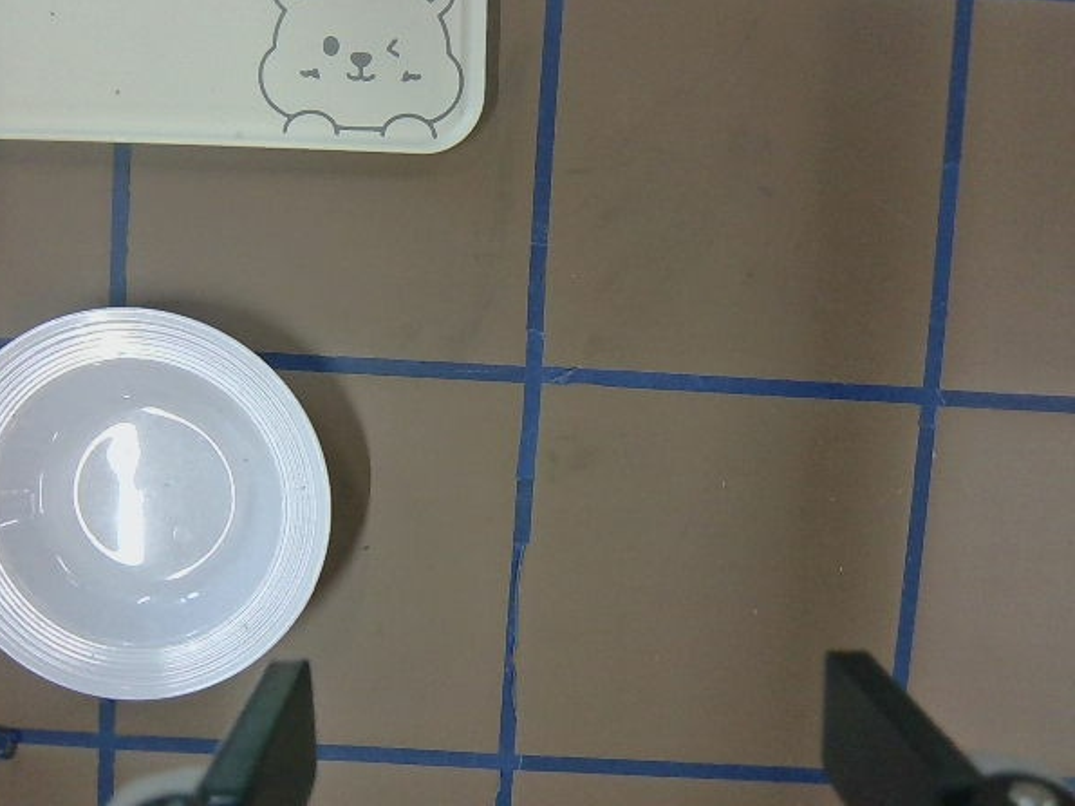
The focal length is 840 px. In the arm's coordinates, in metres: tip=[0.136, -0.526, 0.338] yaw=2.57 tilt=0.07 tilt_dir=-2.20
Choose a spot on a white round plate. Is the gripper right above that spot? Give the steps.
White round plate: at (129, 479)
Spot straight below the gripper: (521, 458)
Gap right in the picture ≈ -0.233 m
Gap up in the picture ≈ -0.008 m
Picture right, in the arm's axes = (cos(yaw), sin(yaw)) = (cos(2.57), sin(2.57)) = (-0.841, 0.541)
Picture up, in the arm's axes = (-sin(yaw), cos(yaw)) = (-0.541, -0.841)
Move = gap right * picture right + gap up * picture up = -0.233 * (-0.841, 0.541) + (-0.008) * (-0.541, -0.841) = (0.200, -0.119) m
New position = tip + move = (0.136, -0.526) + (0.200, -0.119) = (0.336, -0.645) m
Distance to move = sqrt(0.200^2 + (-0.119)^2) = 0.233 m
Lined up (within 0.02 m)? 0.233 >= 0.02, so no
